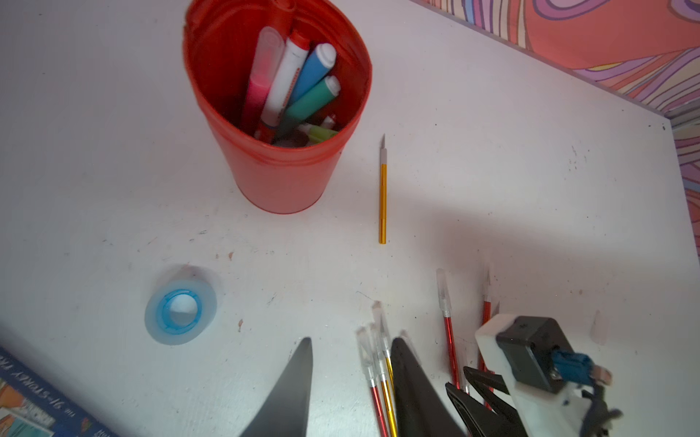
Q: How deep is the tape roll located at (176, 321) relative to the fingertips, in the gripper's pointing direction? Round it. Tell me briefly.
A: 9 cm more.
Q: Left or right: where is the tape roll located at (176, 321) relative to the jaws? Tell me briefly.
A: Left, judging by the image.
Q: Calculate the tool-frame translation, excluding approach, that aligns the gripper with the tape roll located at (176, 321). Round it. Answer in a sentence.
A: It's 16 cm to the left and 9 cm down.
